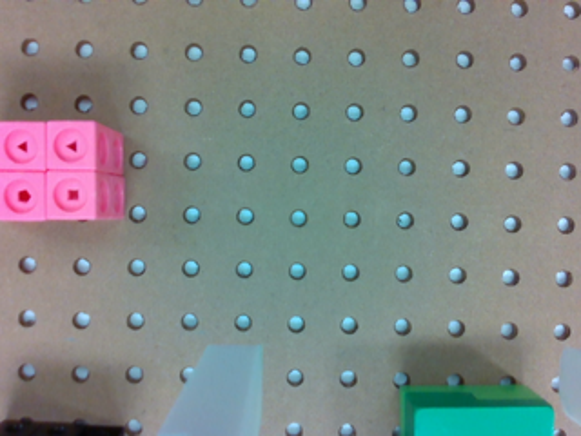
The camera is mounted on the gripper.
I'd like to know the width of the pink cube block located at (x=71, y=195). Best guess: 19 millimetres.
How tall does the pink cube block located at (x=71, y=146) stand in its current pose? It stands 38 millimetres high.
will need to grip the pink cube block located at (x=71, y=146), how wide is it The pink cube block located at (x=71, y=146): about 19 millimetres.
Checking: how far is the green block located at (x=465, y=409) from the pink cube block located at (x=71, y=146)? The distance is about 196 millimetres.
